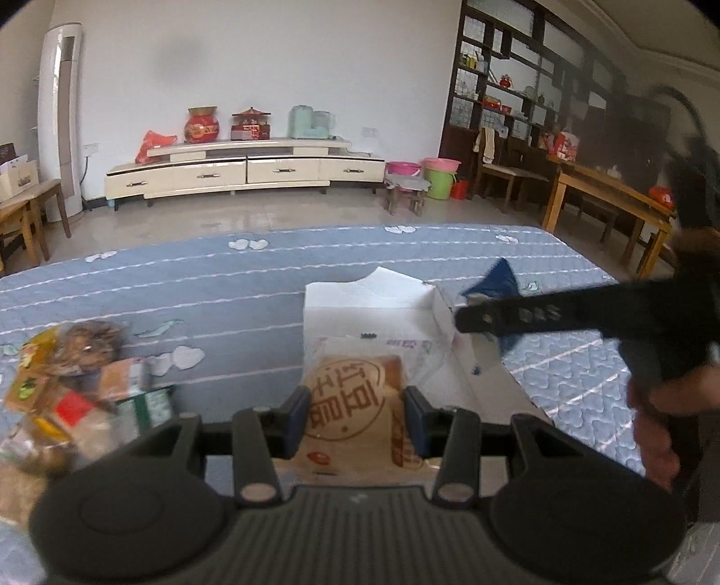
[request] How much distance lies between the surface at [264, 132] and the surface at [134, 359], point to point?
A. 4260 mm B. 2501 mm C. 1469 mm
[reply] B
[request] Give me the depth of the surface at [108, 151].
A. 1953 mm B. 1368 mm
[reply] A
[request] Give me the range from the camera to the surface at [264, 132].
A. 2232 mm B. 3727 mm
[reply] A
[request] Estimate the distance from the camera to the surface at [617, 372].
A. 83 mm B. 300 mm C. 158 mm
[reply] B
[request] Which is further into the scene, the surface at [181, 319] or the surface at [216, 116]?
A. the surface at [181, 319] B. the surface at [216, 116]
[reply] B
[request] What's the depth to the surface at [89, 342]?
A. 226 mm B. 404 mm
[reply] A
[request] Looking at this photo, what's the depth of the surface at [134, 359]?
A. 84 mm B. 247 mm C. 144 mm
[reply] B
